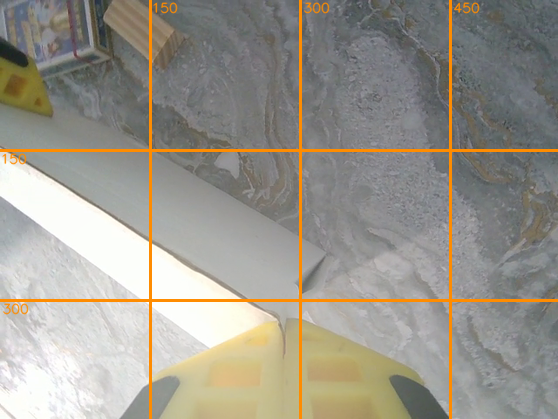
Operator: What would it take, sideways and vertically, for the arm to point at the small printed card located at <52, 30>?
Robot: Left 181 millimeters, up 87 millimeters.
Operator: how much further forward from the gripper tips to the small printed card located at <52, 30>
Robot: Around 234 millimeters.
